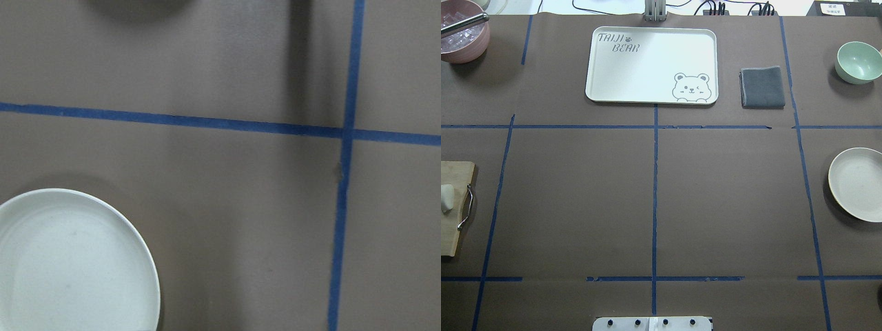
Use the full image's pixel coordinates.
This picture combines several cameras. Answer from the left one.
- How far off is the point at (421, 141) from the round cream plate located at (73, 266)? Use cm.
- 36.7 centimetres
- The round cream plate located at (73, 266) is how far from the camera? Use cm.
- 32.5 centimetres
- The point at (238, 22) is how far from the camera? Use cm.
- 31.3 centimetres
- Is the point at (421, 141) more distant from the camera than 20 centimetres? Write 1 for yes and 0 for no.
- 1
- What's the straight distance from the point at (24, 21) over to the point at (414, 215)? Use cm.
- 43.9 centimetres
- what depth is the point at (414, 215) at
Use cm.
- 30.7 centimetres
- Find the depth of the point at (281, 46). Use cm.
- 31.1 centimetres
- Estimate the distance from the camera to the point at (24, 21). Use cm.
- 32.8 centimetres
